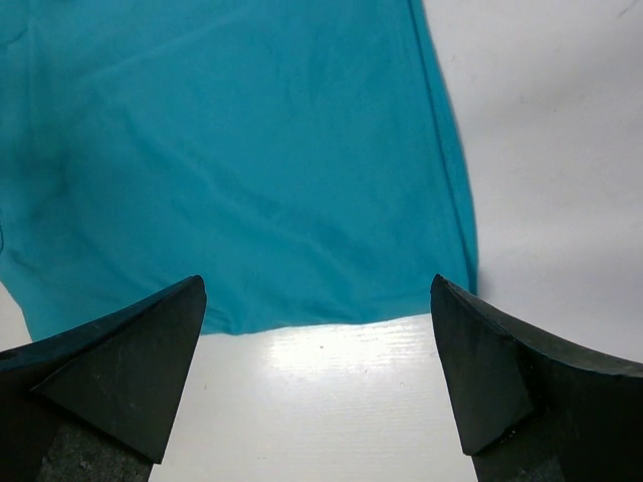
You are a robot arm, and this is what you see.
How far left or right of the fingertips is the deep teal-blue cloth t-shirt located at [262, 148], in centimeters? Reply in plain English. Approximately 5.9 cm left.
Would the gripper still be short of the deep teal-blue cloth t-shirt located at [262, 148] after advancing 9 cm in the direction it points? Yes.
